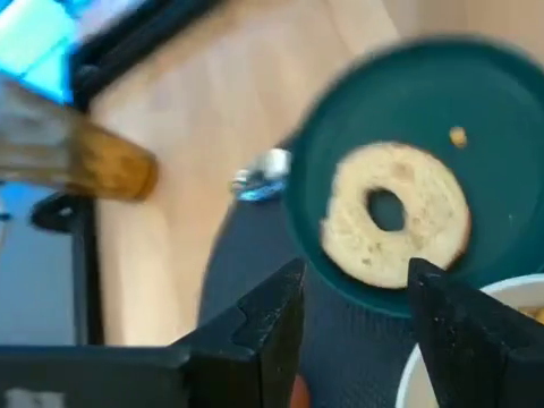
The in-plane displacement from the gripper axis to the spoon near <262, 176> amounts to 62mm to the left and 27mm down.
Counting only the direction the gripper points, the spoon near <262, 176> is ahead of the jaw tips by 208mm.
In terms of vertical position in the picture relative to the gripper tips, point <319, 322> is further down.
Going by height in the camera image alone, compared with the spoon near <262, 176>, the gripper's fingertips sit lower.
